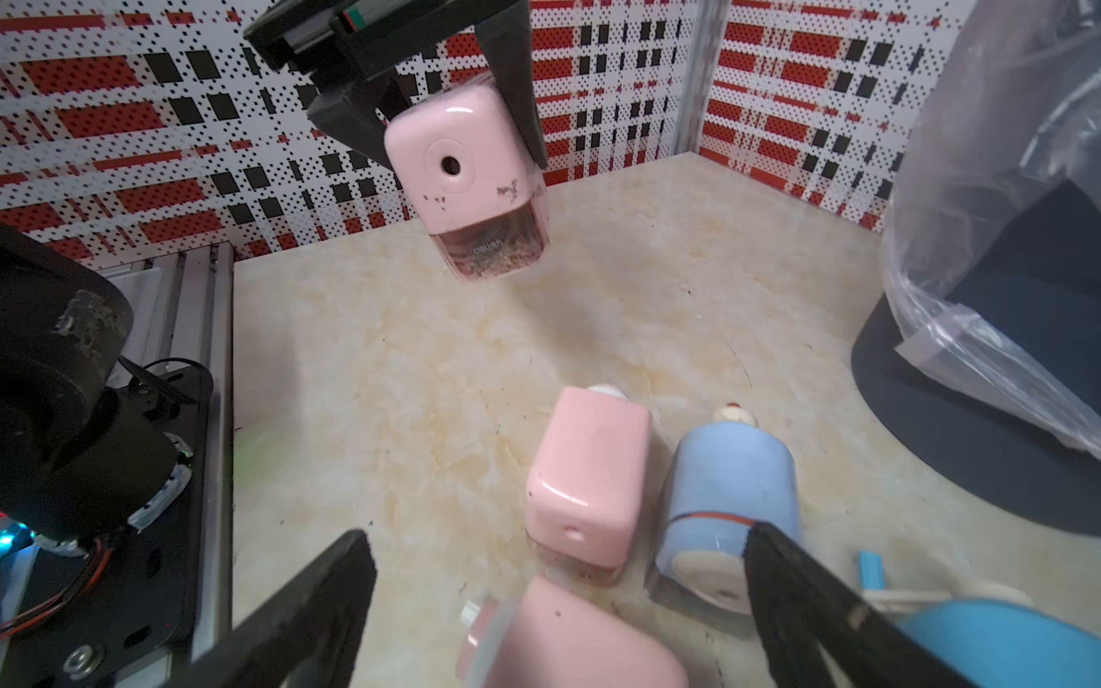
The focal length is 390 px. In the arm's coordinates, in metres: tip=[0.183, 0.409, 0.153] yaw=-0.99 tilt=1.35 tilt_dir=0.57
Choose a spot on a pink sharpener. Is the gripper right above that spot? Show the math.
Pink sharpener: pixel (586, 474)
Spot straight below the gripper: (553, 640)
Error right in the image ≈ 0.015 m
Error up in the image ≈ 0.059 m
Image right, in the arm's axes = (cos(yaw), sin(yaw)) = (cos(-0.99), sin(-0.99)) = (0.549, -0.836)
Image up, in the arm's axes = (-sin(yaw), cos(yaw)) = (0.836, 0.549)
Move = error right · image right + error up · image up = 0.015 · (0.549, -0.836) + 0.059 · (0.836, 0.549) = (0.058, 0.020) m
Goal = tip + move = (0.183, 0.409) + (0.058, 0.020) = (0.241, 0.429) m
Distance to move = √(0.058² + 0.020²) = 0.061 m
Lined up (within 0.02 m)? 0.061 ≥ 0.02, so no
